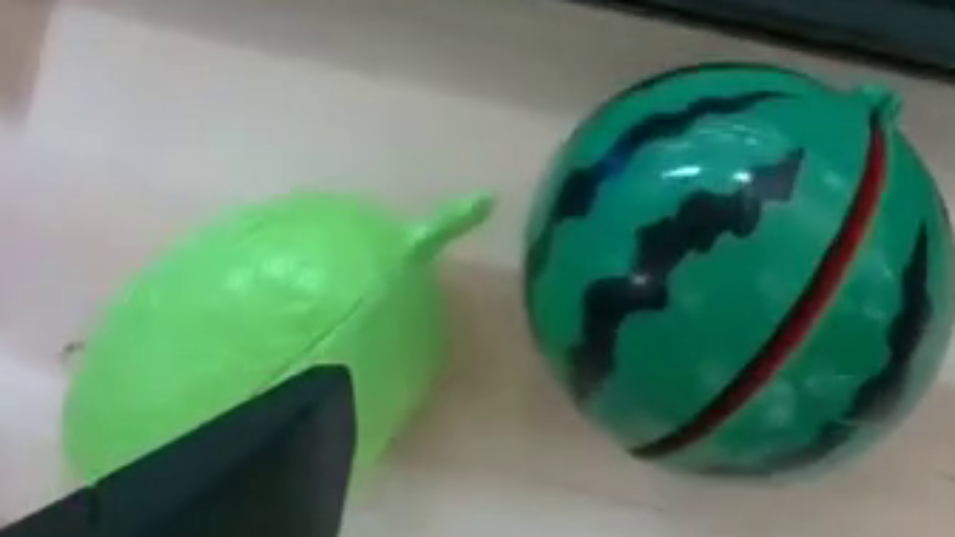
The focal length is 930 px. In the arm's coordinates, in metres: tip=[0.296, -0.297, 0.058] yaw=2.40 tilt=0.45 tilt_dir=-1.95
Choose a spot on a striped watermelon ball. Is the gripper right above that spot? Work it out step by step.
Striped watermelon ball: at (743, 271)
Spot straight below the gripper: (703, 391)
Gap right in the picture: about 0.006 m
Gap up in the picture: about 0.016 m
Picture right, in the arm's axes = (cos(yaw), sin(yaw)) = (cos(2.40), sin(2.40)) = (-0.737, 0.675)
Picture up, in the arm's axes = (-sin(yaw), cos(yaw)) = (-0.675, -0.737)
Move = gap right * picture right + gap up * picture up = 0.006 * (-0.737, 0.675) + 0.016 * (-0.675, -0.737) = (-0.015, -0.008) m
Goal = tip + move = (0.296, -0.297) + (-0.015, -0.008) = (0.281, -0.305) m
Length of the move = sqrt((-0.015)^2 + (-0.008)^2) = 0.017 m
Lined up (within 0.02 m)? 0.017 < 0.02, so yes
